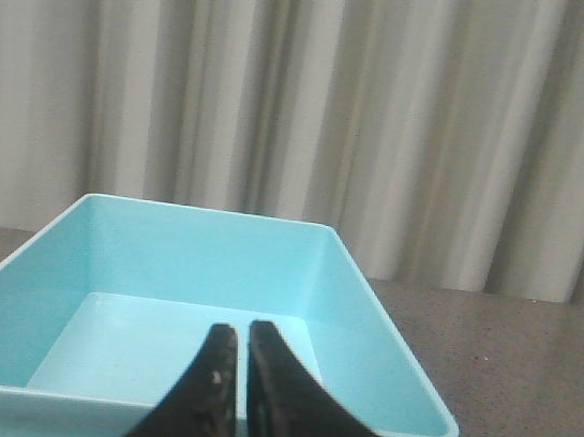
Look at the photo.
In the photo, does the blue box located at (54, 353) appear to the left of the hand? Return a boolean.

true

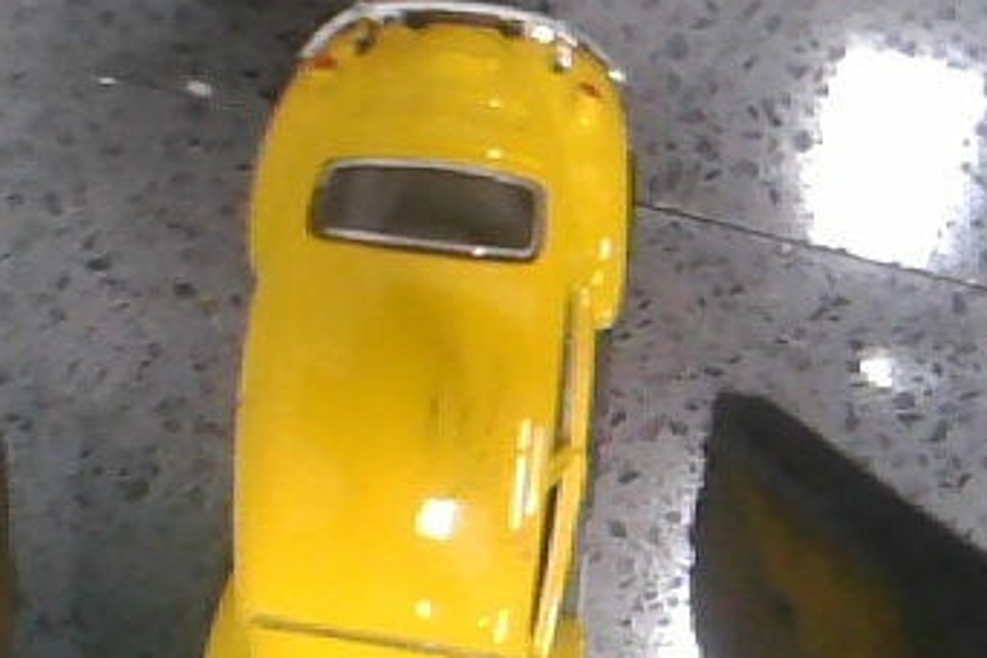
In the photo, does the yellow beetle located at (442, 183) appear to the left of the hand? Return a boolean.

false

